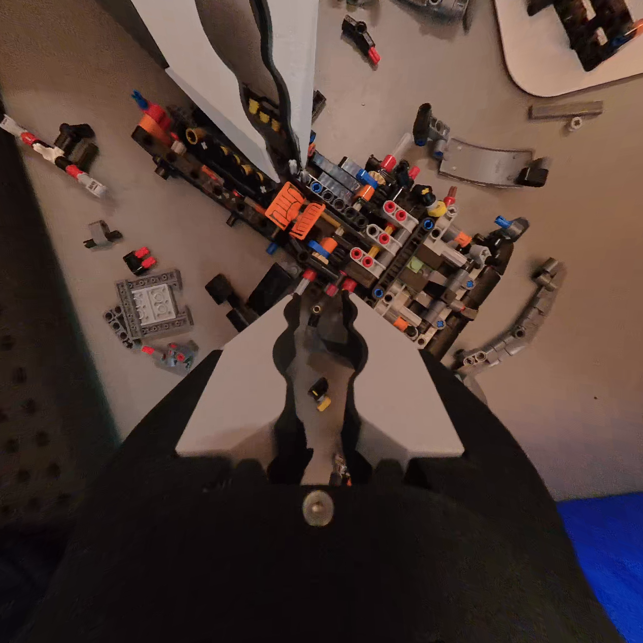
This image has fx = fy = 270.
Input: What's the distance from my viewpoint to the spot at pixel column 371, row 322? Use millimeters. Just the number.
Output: 108
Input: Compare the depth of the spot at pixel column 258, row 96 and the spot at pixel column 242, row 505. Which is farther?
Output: spot at pixel column 258, row 96
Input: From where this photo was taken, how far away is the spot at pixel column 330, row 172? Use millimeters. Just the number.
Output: 169
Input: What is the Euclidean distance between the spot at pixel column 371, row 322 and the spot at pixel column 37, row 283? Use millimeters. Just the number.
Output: 216
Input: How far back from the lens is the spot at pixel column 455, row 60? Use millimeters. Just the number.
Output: 181
